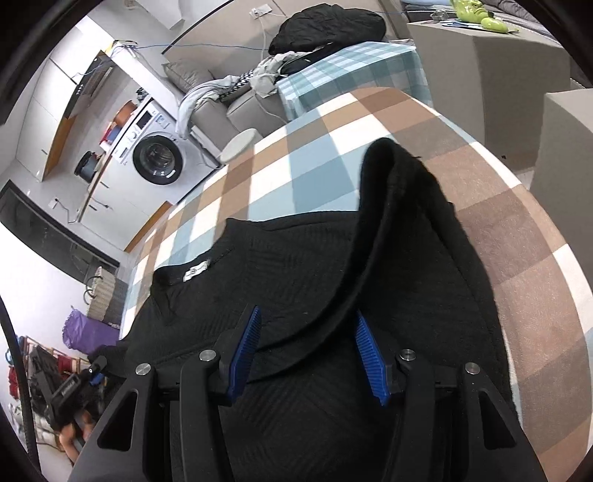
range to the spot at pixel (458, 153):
15.8 centimeters.
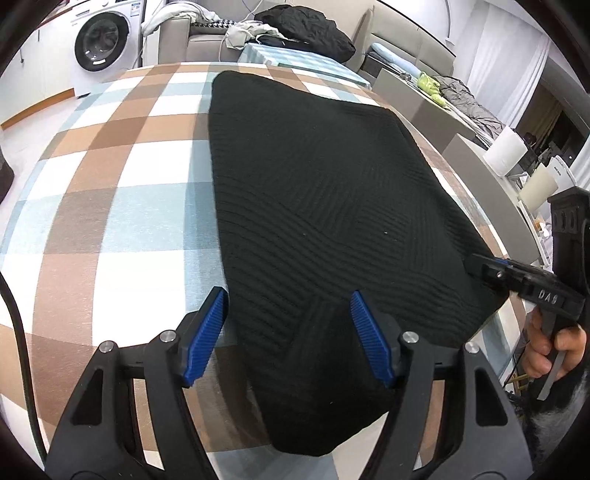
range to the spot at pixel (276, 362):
9.2 centimeters.
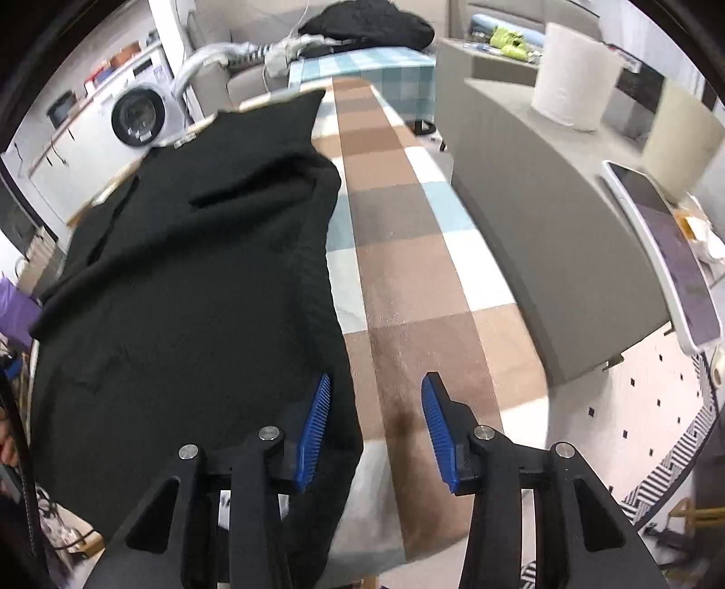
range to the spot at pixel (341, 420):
13.1 centimeters.
